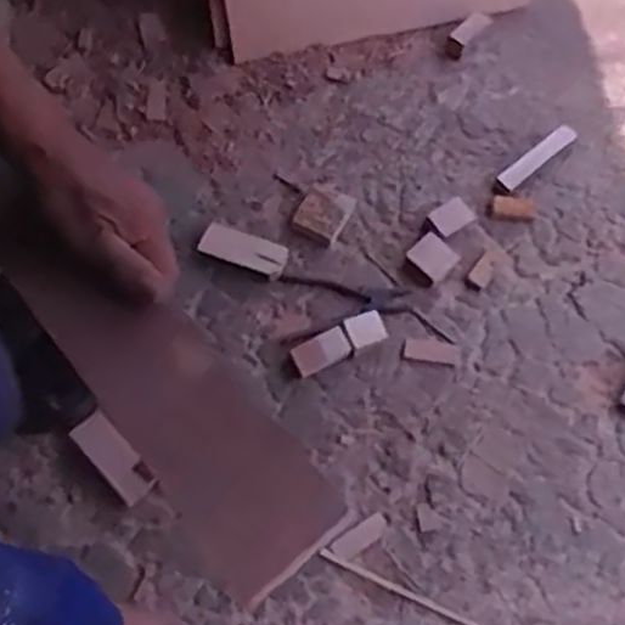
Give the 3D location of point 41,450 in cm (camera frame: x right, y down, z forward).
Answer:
(-37.0, 18.8, 118.0)

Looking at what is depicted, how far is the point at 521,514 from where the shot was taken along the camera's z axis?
1133mm

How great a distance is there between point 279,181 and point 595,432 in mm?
597

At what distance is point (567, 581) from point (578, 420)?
0.711 ft

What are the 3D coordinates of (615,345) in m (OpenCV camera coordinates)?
(0.437, 0.048, 1.236)

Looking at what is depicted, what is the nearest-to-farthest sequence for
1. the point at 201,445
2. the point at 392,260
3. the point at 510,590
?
the point at 201,445
the point at 510,590
the point at 392,260

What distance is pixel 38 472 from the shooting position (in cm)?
117.7

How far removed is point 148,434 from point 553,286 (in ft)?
2.920

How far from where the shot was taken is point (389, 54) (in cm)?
143.6

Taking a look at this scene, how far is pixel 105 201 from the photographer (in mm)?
545

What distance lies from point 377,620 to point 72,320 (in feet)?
2.264

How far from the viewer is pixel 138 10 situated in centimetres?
143.6

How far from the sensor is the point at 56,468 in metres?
1.173

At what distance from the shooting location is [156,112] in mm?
1373

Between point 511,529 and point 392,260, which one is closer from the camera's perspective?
point 511,529

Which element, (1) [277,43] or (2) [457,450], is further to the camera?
(1) [277,43]

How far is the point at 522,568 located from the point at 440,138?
668 millimetres

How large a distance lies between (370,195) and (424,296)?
19.1cm

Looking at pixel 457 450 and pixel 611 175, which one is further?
pixel 611 175

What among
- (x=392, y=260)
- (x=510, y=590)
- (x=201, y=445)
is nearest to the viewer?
(x=201, y=445)

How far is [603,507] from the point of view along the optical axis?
1.137m

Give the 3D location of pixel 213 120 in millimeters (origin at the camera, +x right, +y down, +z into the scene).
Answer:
(-162, -313, 1387)

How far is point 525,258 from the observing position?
1.297 meters
